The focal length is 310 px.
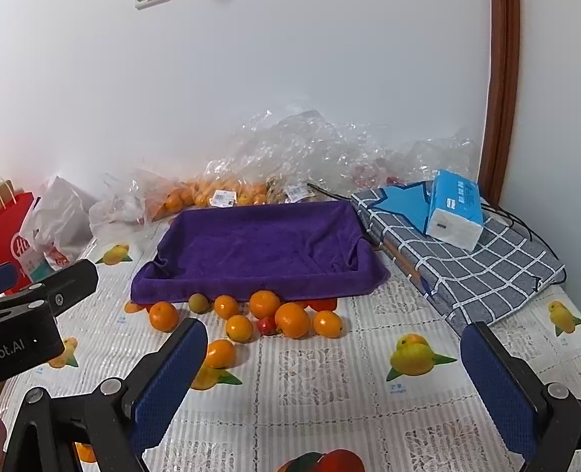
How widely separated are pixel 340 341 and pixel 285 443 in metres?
0.145

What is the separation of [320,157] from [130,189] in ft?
1.318

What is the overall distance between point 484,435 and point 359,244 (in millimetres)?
320

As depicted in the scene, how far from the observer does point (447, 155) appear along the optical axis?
65.4 centimetres

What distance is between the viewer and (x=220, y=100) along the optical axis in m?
0.649

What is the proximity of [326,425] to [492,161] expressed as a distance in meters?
0.721

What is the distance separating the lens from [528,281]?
1.159 feet

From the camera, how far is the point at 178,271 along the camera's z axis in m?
0.493

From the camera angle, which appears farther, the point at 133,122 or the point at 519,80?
the point at 133,122

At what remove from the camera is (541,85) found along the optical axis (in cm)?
44.4

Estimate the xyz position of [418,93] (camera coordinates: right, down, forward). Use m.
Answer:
(0.286, -0.331, 0.620)

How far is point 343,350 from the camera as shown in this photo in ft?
1.147

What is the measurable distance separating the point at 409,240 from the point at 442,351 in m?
0.174

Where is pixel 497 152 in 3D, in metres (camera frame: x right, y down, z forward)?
(0.511, -0.213, 0.634)

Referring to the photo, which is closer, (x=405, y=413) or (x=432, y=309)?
(x=405, y=413)

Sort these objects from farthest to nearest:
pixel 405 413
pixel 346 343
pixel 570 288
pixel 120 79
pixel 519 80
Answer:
pixel 120 79
pixel 519 80
pixel 570 288
pixel 346 343
pixel 405 413

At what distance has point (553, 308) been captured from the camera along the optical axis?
32.8cm

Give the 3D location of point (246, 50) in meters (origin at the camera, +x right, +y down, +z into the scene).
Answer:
(-0.108, -0.398, 0.589)

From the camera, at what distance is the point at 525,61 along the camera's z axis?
0.468m

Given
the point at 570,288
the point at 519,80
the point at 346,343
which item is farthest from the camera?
the point at 519,80

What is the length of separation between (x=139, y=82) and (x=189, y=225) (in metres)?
0.383

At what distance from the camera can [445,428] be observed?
0.241 meters

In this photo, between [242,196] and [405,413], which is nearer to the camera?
[405,413]
